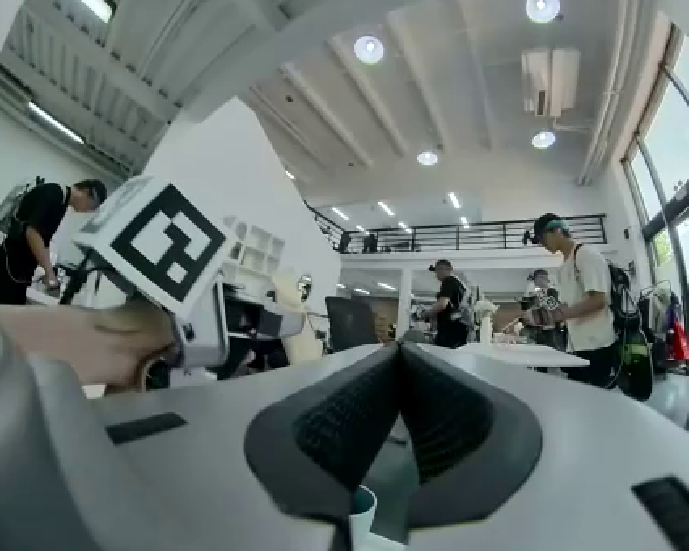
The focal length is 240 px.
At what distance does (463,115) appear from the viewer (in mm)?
4529

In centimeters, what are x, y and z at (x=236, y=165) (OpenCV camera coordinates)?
(-158.0, -147.5, 322.5)

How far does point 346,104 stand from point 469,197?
4121mm

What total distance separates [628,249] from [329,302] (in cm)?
514.9

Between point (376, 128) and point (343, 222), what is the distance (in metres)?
3.536

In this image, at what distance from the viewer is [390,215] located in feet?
24.205

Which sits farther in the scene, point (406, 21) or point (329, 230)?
point (329, 230)

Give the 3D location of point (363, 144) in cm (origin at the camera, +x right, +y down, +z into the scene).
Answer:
(43.3, -386.9, 661.5)

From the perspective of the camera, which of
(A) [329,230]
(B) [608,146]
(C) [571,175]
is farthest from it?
(A) [329,230]

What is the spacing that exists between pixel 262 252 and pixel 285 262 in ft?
1.728

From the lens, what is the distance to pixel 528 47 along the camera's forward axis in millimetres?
2294

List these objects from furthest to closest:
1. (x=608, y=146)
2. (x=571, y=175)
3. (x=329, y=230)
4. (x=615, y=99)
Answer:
(x=329, y=230), (x=571, y=175), (x=608, y=146), (x=615, y=99)

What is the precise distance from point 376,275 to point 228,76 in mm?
6616

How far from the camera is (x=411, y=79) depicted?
412.3 centimetres

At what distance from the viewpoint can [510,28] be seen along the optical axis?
2.119 meters

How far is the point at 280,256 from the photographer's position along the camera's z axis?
13.346ft

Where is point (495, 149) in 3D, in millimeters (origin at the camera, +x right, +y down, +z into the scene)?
(3921, -3273, 5040)

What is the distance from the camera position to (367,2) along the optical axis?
0.774m

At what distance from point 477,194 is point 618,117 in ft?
12.087

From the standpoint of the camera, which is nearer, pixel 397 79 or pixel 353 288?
pixel 397 79

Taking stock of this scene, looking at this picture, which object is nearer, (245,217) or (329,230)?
(245,217)

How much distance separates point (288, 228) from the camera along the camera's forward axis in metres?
4.216

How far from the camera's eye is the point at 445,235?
608.3 cm
